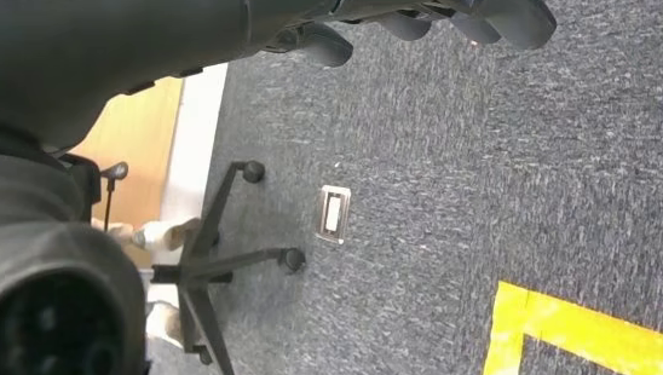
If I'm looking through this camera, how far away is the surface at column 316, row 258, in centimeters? 107.0 centimetres.
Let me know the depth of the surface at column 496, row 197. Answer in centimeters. Roughly 67.3 centimetres.
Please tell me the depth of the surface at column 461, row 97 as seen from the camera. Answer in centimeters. Roughly 74.5 centimetres.
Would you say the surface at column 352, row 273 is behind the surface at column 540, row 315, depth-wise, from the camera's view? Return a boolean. True
